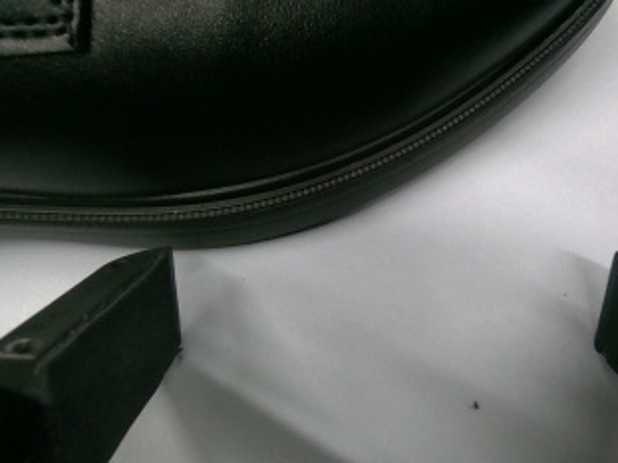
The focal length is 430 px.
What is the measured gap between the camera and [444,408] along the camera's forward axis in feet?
0.37

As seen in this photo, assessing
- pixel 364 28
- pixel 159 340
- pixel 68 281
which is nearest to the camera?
pixel 159 340

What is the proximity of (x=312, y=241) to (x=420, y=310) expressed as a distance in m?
0.04

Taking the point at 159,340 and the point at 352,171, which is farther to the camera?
the point at 352,171

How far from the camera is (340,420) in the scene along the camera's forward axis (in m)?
0.12

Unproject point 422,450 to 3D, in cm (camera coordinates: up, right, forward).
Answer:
(-5.7, 3.0, 11.1)

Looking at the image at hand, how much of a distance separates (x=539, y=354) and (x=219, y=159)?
0.10m

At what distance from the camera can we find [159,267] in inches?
3.40

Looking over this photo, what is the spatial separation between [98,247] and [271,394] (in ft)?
0.22

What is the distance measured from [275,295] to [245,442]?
4.0 centimetres

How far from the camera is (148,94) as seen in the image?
11.8 centimetres

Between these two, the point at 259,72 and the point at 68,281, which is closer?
the point at 259,72

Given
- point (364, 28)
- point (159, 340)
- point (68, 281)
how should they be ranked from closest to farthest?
point (159, 340) < point (364, 28) < point (68, 281)

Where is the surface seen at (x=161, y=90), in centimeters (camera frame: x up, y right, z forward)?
(3.8, -3.9, 11.8)

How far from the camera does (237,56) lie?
11.6cm

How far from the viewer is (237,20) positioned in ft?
0.38

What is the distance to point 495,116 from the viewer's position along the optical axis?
0.13 meters

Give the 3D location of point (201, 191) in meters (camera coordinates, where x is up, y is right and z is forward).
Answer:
(0.011, -0.030, 0.126)

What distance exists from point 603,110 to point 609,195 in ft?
0.10

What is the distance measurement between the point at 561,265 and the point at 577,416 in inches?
1.62

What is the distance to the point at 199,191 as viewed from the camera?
12.6 centimetres

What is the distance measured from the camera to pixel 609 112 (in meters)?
0.14

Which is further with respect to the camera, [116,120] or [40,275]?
[40,275]
